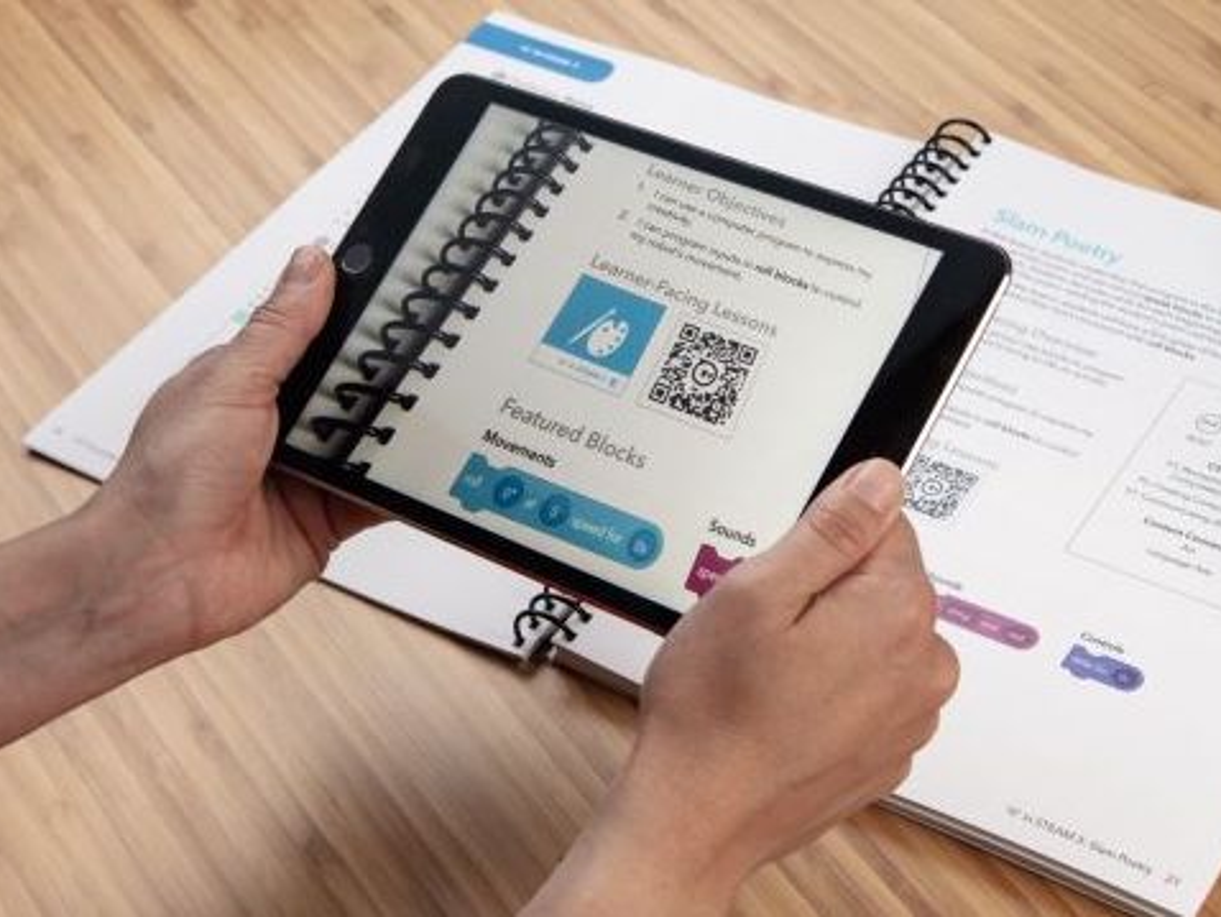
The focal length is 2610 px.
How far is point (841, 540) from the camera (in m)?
0.735
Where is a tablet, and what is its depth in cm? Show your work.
Location: (616, 348)
Endpoints: (300, 363), (969, 343)
Span in pixels = √((969 - 300)² + (363 - 343)²) = 669 px
Physical span ≈ 20.5 cm
Distance = focal length · physical span / span in pixels = 2610 · 20.5 / 669 = 80.0 cm
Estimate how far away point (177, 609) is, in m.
0.825
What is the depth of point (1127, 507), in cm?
86.6
